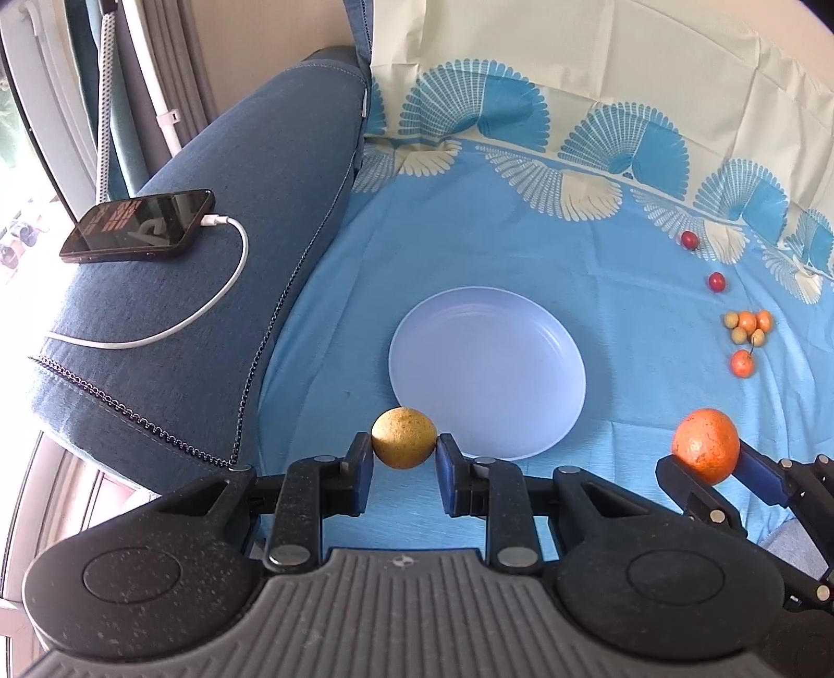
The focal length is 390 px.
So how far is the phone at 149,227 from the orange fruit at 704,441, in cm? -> About 40.1 cm.
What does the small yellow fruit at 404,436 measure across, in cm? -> About 2.2 cm.
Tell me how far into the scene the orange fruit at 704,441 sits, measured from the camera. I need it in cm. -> About 13.5 cm.
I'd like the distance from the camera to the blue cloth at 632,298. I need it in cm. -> About 46.1 cm.
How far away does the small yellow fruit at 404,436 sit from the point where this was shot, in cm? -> About 13.1 cm.
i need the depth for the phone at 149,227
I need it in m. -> About 0.262 m.
